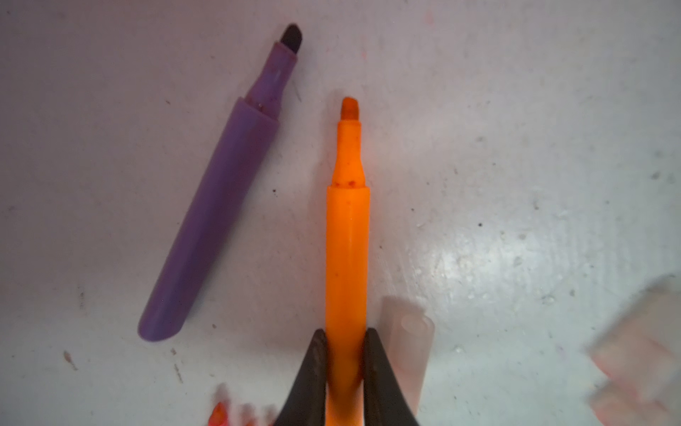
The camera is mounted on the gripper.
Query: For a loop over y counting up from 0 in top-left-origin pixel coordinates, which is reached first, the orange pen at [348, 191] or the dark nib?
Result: the dark nib
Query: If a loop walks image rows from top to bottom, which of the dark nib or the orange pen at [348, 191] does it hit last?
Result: the orange pen
